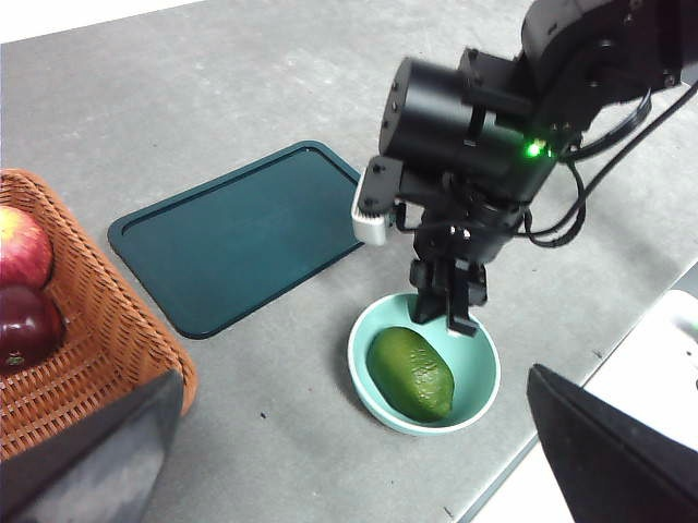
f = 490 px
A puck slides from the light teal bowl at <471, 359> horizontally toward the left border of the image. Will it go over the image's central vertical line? Yes
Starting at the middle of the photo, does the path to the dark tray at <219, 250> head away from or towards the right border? Away from
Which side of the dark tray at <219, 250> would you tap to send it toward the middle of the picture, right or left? Left
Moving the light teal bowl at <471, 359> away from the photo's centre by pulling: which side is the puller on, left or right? Right
